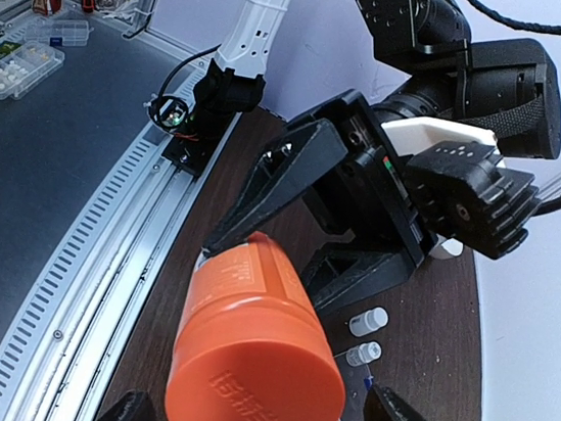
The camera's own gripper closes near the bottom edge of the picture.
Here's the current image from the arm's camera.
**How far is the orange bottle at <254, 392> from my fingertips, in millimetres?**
Approximately 12 millimetres

